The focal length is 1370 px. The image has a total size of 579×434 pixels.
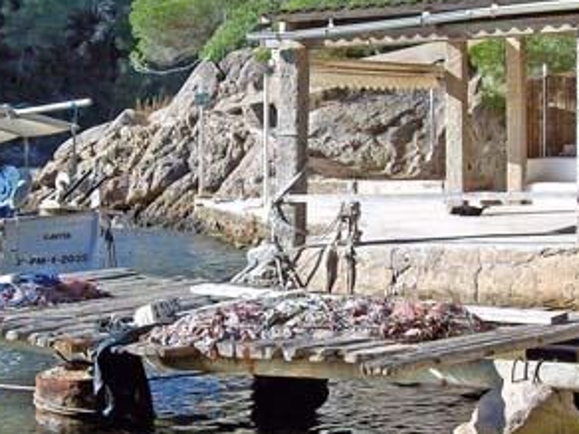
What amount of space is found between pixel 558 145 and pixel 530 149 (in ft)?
2.21

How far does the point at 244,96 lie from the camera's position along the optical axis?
1512 inches

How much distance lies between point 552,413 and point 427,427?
223 cm

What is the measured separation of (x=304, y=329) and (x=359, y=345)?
0.63 metres

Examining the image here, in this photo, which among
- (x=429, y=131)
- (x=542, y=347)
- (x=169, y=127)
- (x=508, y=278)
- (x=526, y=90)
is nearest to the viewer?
(x=542, y=347)

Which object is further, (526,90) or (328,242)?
(526,90)

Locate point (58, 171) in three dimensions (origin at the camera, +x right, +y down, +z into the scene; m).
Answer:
(-6.49, -1.28, 38.48)

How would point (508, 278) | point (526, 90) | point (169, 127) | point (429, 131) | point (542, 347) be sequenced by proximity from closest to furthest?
point (542, 347), point (508, 278), point (526, 90), point (429, 131), point (169, 127)

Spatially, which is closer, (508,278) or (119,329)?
(119,329)

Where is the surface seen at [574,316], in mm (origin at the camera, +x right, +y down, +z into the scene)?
(2304, 804, 11201)

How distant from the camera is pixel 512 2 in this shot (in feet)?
48.1

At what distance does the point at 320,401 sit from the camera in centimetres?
1132

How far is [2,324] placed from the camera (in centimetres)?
1157

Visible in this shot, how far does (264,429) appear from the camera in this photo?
10873 millimetres

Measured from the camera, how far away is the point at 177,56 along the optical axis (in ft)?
163

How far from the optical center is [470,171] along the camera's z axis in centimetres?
2540

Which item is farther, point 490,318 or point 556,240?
point 556,240

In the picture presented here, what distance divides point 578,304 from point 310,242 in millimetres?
3895

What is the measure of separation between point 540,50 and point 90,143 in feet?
56.4

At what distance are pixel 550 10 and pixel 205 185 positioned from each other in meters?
21.2

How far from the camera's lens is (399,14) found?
16034 mm

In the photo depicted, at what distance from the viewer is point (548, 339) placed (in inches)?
399

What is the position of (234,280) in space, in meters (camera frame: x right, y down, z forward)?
(-0.55, 0.64, 13.92)
